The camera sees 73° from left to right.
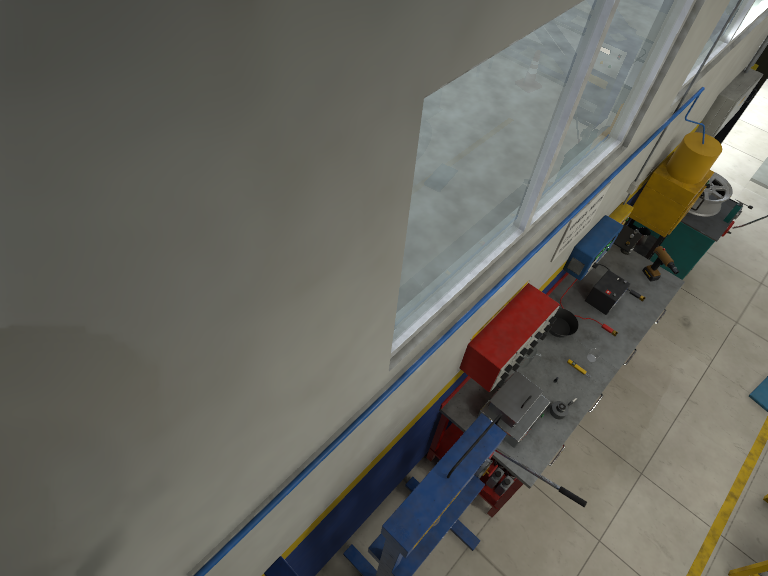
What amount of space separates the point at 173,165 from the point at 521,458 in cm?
274.7

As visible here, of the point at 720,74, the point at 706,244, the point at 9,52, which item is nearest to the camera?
the point at 9,52

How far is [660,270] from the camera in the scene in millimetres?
3812

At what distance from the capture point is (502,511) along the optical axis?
3599 mm

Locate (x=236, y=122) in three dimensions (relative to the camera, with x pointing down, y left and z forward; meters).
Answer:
(-0.212, 0.189, 0.669)

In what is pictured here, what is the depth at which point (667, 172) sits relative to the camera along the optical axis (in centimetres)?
377.6

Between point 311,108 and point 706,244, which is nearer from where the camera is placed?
point 311,108

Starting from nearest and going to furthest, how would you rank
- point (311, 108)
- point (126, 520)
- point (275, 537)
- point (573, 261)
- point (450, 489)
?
point (311, 108), point (126, 520), point (275, 537), point (450, 489), point (573, 261)

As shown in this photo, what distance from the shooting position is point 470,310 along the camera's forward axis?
6.925 feet

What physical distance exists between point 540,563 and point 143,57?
12.321ft

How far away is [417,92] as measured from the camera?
939 mm

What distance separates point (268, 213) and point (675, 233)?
4.51 metres

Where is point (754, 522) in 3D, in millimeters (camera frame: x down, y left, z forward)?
(1636, -2585, 3645)

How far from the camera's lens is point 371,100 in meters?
0.85

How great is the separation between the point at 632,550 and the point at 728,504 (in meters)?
0.84

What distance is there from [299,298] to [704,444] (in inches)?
160.31

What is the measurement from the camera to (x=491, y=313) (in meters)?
2.58

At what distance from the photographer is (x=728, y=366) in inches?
172.64

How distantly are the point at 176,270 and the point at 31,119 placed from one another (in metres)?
0.29

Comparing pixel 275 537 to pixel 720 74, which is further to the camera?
pixel 720 74

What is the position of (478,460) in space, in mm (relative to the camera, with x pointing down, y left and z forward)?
(738, -404, 2234)

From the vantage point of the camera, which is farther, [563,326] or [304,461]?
[563,326]

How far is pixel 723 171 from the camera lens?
5.90m
